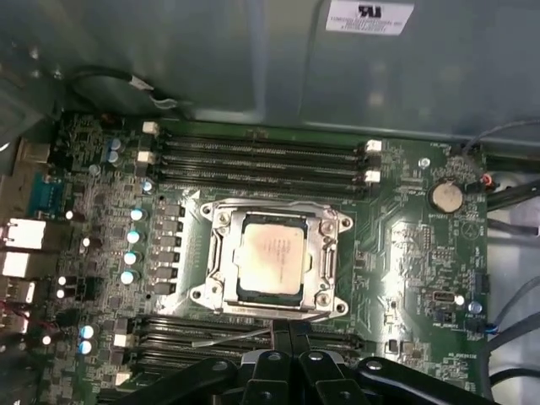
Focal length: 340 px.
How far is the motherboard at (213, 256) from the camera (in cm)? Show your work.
True size ≈ 29.2 cm
Endpoints: (58, 260), (486, 250)
Size in the image = √((486 − 58)² + (260 − 250)²) = 428 px
Depth = focal length × true size ÷ size in the image = 340 × 29.2 ÷ 428 = 23.2 cm
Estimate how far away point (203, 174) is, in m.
0.233
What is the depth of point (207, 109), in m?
0.228
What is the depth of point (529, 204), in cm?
24.7
